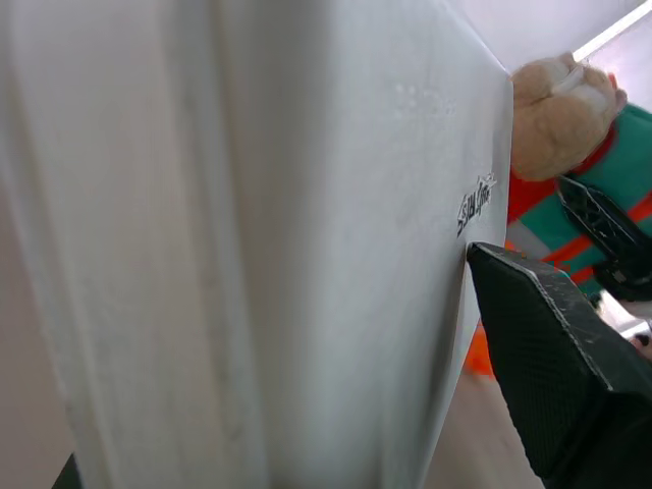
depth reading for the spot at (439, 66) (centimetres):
7.5
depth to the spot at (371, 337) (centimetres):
6.3
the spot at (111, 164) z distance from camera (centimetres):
5.1
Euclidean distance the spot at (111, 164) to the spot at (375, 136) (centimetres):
3.7
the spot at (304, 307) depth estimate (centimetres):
5.4
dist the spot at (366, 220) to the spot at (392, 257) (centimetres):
0.9
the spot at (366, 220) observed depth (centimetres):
6.0
